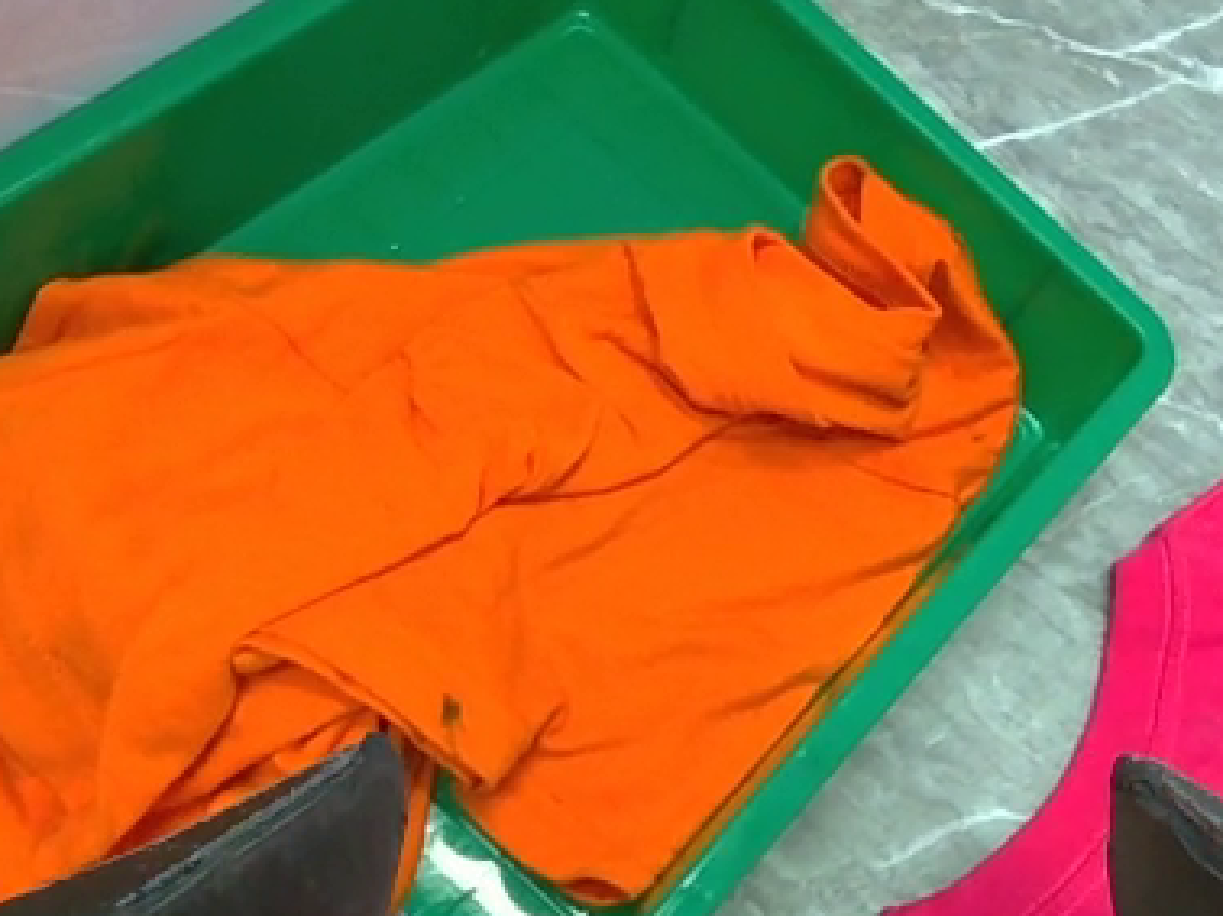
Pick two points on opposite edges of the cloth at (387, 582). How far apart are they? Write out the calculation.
Actual span ≈ 15.6 cm
Edges: (338, 264), (423, 811)
Apparent span = sqrt((423 - 338)^2 + (811 - 264)^2) = 554 px
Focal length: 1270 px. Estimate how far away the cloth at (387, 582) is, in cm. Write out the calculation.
Depth = focal length * actual span / apparent span = 1270 * 15.6 / 554 = 35.8 cm
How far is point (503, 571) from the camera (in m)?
0.335
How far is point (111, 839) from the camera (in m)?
0.285
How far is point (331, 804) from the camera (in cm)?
12.7
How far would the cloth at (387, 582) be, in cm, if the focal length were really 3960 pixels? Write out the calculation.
Depth = focal length * actual span / apparent span = 3960 * 15.6 / 554 = 111.5 cm
